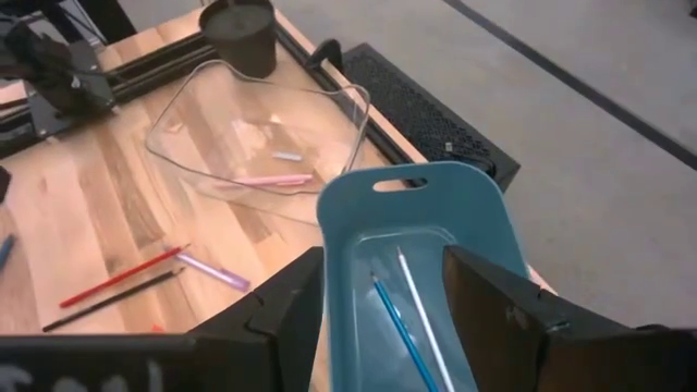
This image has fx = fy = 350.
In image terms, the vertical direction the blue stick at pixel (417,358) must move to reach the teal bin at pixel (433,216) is up.
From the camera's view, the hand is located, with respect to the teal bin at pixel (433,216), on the left.
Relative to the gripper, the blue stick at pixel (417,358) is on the right.
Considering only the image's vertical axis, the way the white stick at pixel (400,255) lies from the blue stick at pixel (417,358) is up.
